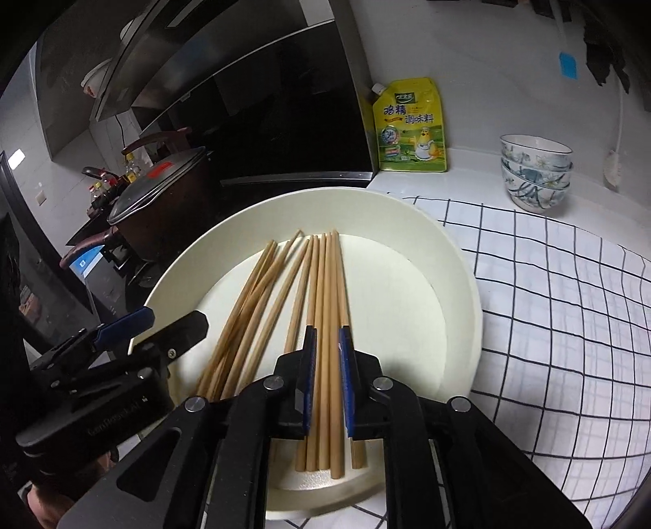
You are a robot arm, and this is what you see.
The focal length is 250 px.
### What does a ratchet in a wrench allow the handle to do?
Swing back without turning the fastener

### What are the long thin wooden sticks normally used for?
They are chopsticks, normally used in pairs to pick up food.

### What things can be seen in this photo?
A cream dish holding wooden chopsticks, a yellow pouch, a stack of patterned bowls, a dark pot with a lid, a checked cloth and black gripper jaws are in view.

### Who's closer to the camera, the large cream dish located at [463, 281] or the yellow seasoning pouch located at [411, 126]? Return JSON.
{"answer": "large cream dish"}

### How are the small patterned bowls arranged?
Stacked inside one another

